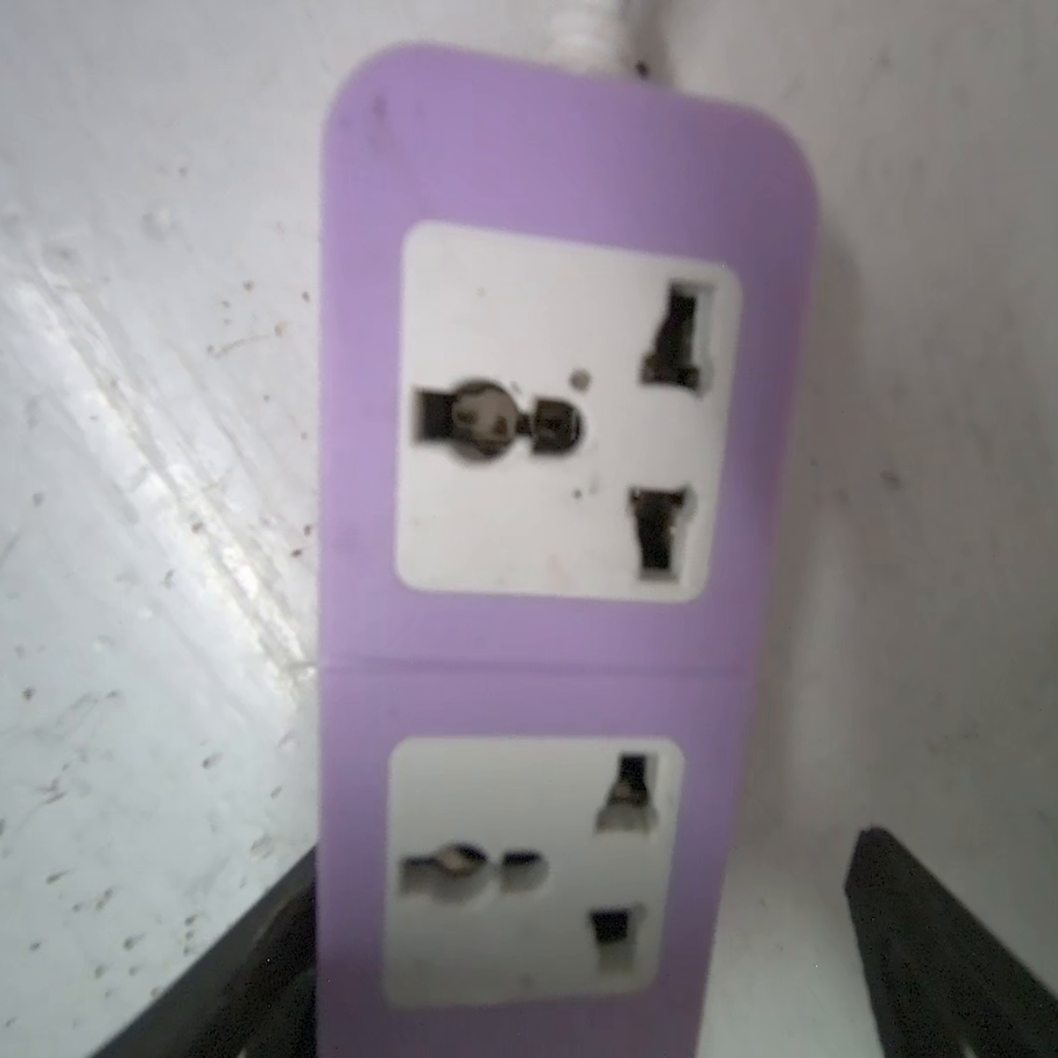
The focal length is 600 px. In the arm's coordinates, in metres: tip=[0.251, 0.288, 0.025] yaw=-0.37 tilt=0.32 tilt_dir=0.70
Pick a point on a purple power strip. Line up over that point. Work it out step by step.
Purple power strip: pixel (463, 137)
Where the gripper would land: (603, 859)
Offset right in the image ≈ -0.015 m
Offset up in the image ≈ 0.089 m
Image right, in the arm's axes = (cos(yaw), sin(yaw)) = (cos(-0.37), sin(-0.37)) = (0.932, -0.362)
Image up, in the arm's axes = (-sin(yaw), cos(yaw)) = (0.362, 0.932)
Move = offset right × image right + offset up × image up = -0.015 × (0.932, -0.362) + 0.089 × (0.362, 0.932) = (0.018, 0.088) m
Target = tip + move = (0.251, 0.288) + (0.018, 0.088) = (0.269, 0.376) m
Distance to move = √(0.018² + 0.088²) = 0.090 m
Already lined up (within 0.02 m)? 0.090 ≥ 0.02, so no
